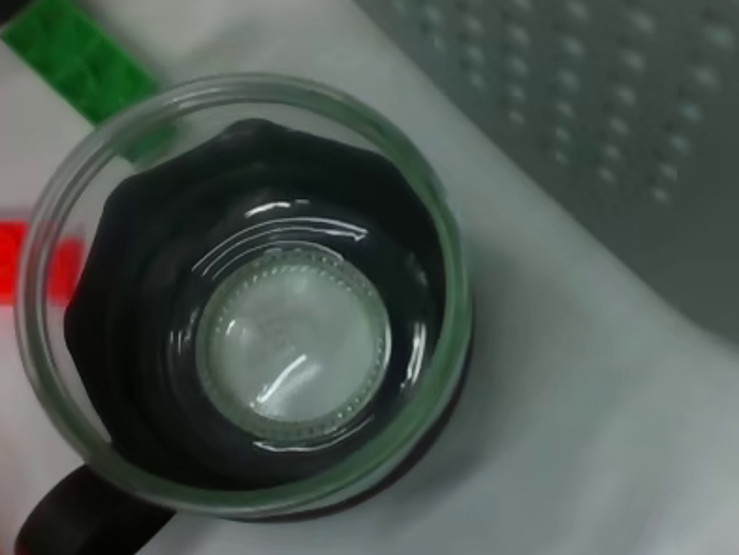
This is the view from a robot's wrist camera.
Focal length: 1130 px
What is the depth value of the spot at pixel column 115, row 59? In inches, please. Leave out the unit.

9.5

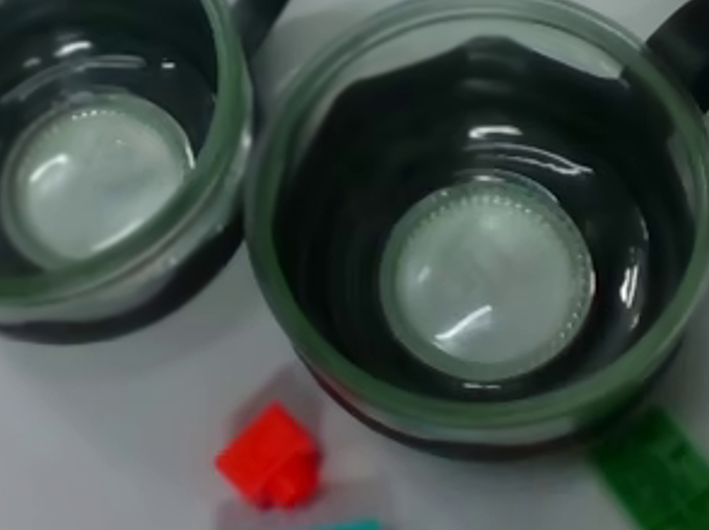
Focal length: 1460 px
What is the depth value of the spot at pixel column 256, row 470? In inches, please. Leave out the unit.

10.1

